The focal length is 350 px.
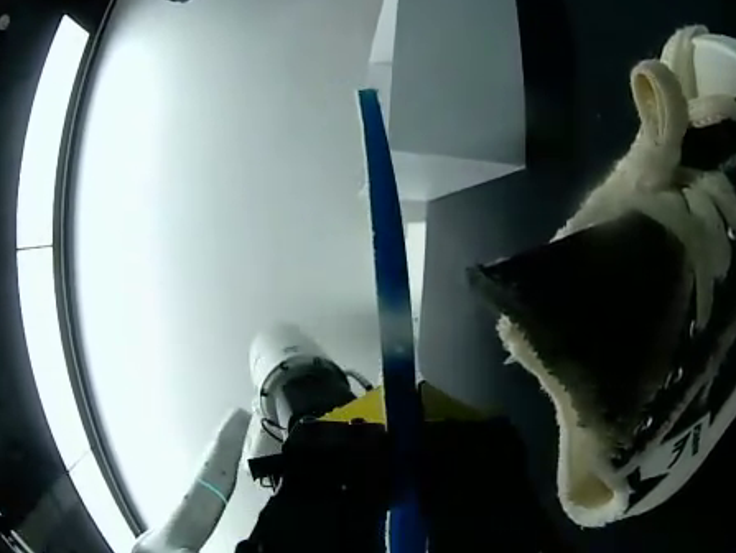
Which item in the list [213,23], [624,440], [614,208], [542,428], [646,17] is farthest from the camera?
[213,23]

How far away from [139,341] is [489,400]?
1805 millimetres

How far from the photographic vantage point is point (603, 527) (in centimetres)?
15.6

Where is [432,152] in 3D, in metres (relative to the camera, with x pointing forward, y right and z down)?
(0.297, 0.056, -0.112)

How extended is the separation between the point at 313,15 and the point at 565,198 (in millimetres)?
1615

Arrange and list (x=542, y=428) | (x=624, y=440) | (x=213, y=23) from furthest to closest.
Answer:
(x=213, y=23) → (x=542, y=428) → (x=624, y=440)

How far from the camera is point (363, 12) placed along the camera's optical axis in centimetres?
128.5

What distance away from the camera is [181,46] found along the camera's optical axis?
127.9 cm

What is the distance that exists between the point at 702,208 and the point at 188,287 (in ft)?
5.724

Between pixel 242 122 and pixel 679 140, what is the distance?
1618mm

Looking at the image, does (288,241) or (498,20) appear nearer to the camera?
(498,20)

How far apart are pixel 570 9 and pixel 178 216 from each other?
1.649 m

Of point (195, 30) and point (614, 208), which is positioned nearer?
point (614, 208)

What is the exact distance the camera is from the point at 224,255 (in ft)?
4.950

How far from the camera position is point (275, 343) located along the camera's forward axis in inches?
15.25

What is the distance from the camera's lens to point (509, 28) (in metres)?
0.284

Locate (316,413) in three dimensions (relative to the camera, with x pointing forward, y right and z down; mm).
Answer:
(242, -39, 101)

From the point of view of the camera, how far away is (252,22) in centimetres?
127.5

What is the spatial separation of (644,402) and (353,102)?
1.568 metres

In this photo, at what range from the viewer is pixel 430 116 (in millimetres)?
290

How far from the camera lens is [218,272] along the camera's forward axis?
1.521 metres

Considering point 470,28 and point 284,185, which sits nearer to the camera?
point 470,28

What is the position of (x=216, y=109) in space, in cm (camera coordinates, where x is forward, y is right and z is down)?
(136.7, -72.2, -75.4)
